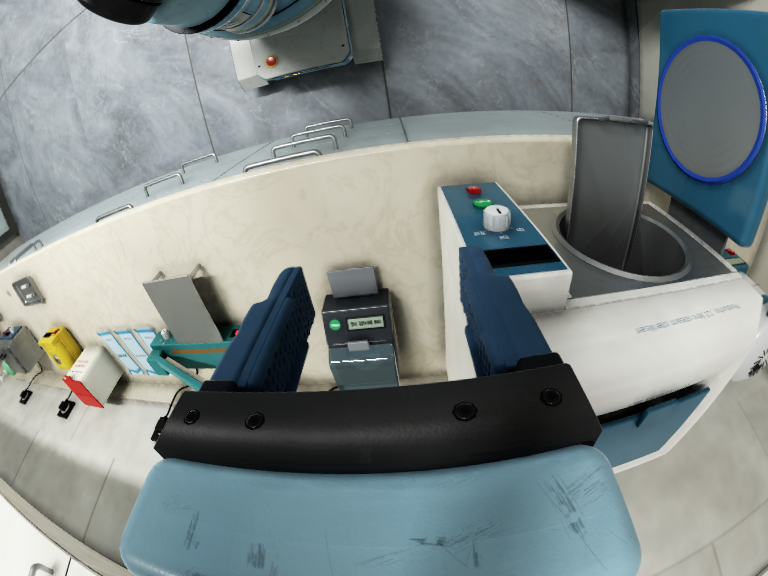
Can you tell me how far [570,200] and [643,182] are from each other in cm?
15.0

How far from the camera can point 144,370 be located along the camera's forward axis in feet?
2.80

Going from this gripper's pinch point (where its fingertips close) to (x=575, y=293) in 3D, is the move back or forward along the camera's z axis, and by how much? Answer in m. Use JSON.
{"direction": "forward", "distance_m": 0.166}

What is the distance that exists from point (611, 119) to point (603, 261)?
26.2 cm

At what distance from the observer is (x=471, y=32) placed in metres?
0.98

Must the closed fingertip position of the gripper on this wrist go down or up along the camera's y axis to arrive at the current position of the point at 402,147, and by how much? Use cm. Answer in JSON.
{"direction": "up", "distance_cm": 22.0}

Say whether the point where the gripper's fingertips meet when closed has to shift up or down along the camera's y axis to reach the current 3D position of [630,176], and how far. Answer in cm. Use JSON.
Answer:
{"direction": "up", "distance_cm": 17.5}

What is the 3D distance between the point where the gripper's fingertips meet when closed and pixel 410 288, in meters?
0.50

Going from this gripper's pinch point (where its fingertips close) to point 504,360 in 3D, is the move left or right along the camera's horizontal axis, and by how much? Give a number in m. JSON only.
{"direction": "right", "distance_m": 0.032}

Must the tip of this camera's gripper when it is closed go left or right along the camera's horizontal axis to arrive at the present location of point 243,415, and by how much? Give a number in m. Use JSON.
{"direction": "left", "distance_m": 0.030}

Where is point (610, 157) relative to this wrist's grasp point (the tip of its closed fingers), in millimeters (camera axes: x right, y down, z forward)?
(342, -194, 234)

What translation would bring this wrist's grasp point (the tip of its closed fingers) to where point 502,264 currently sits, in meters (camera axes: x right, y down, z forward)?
(0.113, -0.020, 0.146)

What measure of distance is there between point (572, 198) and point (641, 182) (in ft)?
0.48

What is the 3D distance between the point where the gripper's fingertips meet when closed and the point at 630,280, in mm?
339

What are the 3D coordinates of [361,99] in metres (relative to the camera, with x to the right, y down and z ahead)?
(-0.089, -0.747, 1.158)

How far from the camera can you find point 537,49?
989 mm

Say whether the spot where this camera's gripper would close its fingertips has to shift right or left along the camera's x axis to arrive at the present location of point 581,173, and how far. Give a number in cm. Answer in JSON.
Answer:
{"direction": "right", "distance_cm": 29.3}

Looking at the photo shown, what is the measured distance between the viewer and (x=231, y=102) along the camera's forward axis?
113.9 cm

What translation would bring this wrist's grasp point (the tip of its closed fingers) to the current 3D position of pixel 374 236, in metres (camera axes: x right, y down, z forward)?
(-0.016, -0.089, 0.428)

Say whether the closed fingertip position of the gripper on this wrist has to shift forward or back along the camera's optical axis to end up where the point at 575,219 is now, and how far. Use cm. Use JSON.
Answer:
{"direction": "forward", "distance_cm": 29.8}
